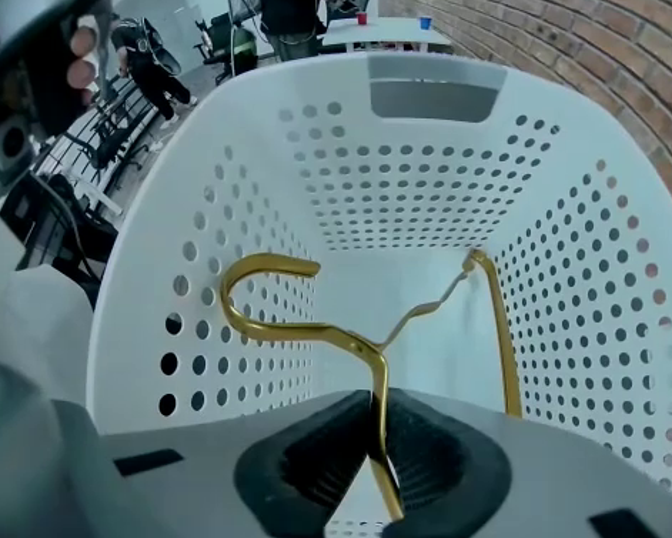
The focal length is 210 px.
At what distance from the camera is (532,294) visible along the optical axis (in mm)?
152

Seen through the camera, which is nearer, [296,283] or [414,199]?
[414,199]

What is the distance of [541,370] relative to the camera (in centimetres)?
12.9

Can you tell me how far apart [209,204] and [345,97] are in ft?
0.316

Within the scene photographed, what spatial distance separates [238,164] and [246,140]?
0.017m

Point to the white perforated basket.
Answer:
[611, 348]

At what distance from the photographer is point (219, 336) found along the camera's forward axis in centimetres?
10.4

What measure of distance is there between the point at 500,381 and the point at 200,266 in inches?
11.29

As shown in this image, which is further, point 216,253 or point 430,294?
point 430,294

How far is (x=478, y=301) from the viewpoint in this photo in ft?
0.711

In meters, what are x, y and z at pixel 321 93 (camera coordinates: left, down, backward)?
(0.012, -0.103, -0.110)

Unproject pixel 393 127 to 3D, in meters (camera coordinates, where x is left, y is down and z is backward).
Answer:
(-0.034, -0.093, -0.125)

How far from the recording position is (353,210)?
20.0 cm

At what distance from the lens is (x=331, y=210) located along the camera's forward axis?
20.1 cm

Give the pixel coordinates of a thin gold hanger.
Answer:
(381, 348)

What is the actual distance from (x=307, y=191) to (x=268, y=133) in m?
0.059

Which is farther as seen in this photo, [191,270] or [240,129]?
[240,129]

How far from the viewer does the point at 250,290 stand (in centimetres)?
14.4

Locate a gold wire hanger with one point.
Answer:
(381, 394)

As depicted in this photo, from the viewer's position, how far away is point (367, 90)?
0.347 ft
